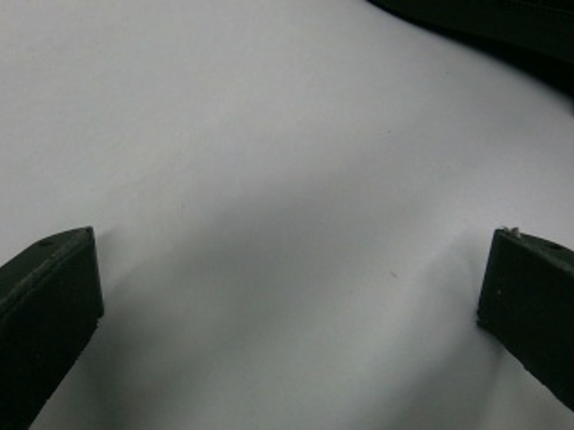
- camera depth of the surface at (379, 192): 12.1cm
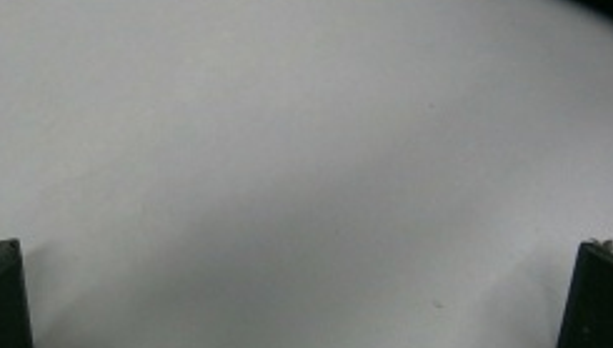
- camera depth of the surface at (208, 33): 14.1cm
